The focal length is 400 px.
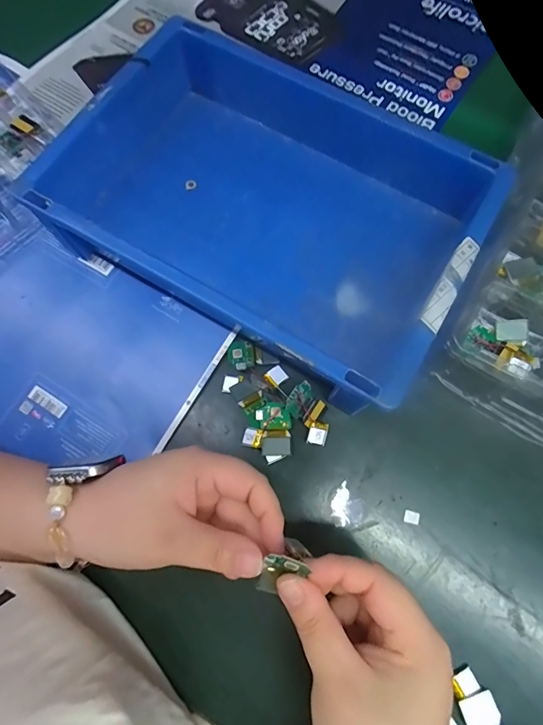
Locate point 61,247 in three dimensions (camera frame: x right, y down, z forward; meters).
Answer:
(-0.180, -0.099, 0.341)

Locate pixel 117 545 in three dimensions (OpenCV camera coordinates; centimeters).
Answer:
(-8.3, 9.9, 21.5)

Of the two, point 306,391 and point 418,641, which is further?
point 306,391

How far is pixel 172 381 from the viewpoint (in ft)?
1.025

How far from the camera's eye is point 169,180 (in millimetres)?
334

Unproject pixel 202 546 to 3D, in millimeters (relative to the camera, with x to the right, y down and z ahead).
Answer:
(-37, 97, 210)

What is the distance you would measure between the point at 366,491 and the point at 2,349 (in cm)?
31.1

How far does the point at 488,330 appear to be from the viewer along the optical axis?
27.1 centimetres

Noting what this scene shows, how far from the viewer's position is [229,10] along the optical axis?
43.0 cm

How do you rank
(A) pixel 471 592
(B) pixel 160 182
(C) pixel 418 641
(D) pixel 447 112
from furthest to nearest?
(D) pixel 447 112, (B) pixel 160 182, (A) pixel 471 592, (C) pixel 418 641

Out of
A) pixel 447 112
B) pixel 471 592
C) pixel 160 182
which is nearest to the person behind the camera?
pixel 471 592

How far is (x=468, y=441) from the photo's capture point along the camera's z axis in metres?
0.294

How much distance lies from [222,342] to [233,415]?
0.189 ft

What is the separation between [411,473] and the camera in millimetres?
291

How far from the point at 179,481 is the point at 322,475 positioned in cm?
11.5

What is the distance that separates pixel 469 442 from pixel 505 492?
4.3 centimetres

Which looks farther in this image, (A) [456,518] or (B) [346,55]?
(B) [346,55]

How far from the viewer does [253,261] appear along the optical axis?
31.9cm

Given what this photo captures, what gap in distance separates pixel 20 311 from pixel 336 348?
0.264 meters

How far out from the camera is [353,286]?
1.032 ft

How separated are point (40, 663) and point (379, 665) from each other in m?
0.156

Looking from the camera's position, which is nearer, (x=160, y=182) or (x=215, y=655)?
(x=215, y=655)

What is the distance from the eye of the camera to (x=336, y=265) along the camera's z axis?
321mm
